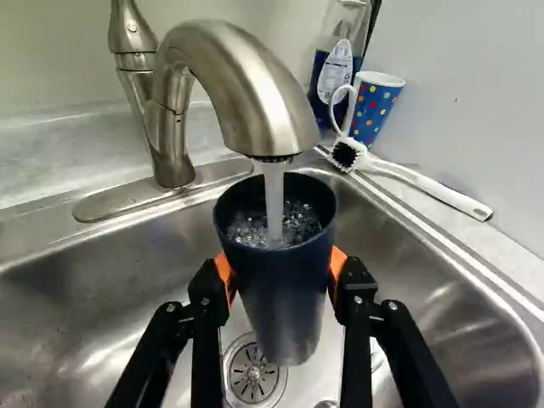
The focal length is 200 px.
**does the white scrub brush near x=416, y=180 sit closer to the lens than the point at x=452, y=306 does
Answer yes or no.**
No.

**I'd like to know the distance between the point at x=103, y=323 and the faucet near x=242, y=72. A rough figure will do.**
41cm.

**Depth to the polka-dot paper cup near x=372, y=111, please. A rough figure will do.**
37cm.

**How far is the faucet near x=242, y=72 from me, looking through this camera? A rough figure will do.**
10cm.

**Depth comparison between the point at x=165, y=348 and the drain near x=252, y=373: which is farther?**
The drain near x=252, y=373.

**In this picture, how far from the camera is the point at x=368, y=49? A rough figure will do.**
41cm.

